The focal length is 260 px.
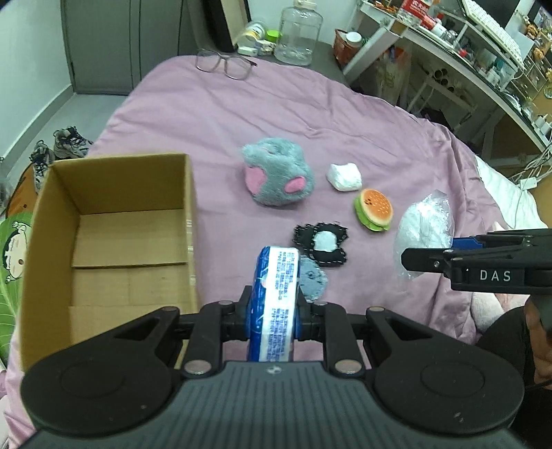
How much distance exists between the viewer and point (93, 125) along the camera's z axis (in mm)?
935

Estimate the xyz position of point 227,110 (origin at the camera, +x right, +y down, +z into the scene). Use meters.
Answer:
(-0.079, -0.204, 0.399)

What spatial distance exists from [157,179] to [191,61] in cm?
40.4

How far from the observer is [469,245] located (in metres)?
0.177

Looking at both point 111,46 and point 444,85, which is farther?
point 111,46

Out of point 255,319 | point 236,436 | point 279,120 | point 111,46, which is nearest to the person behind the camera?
point 236,436

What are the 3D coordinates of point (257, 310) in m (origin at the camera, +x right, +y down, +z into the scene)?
(-0.007, 0.033, 0.104)

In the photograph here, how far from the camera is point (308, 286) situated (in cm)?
26.9

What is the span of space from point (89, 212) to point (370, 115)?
54.5cm

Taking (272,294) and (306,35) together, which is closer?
(272,294)

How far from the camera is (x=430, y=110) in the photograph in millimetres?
969

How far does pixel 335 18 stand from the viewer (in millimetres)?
737

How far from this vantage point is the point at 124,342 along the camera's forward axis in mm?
63

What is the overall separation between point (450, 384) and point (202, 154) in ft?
1.205

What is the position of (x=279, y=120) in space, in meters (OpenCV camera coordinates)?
(0.011, -0.190, 0.419)

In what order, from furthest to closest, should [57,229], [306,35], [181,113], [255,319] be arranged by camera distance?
[306,35], [181,113], [57,229], [255,319]

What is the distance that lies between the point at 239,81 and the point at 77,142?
2.495ft

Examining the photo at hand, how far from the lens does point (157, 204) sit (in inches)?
10.72

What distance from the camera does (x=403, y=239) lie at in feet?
0.590

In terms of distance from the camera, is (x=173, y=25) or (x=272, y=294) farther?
(x=173, y=25)

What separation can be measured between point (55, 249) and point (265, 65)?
1.772ft

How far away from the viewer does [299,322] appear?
99mm

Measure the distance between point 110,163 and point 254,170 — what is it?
0.543 feet
